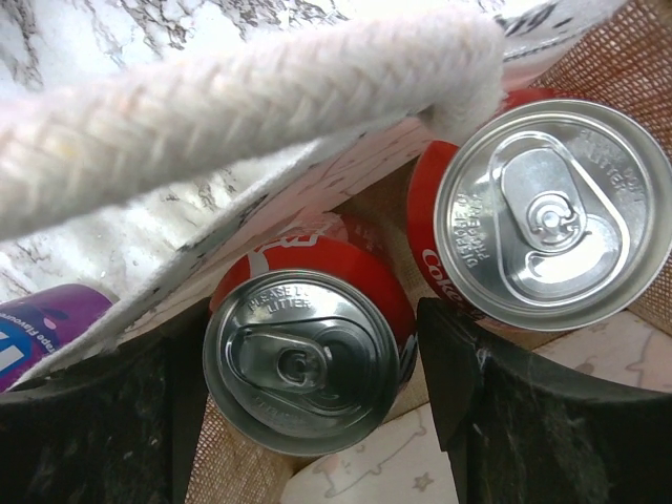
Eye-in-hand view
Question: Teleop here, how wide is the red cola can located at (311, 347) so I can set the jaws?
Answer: 6.2 cm

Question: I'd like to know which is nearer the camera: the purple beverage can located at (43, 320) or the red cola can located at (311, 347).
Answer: The red cola can

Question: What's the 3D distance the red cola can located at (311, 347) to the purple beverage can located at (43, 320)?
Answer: 16.5 cm

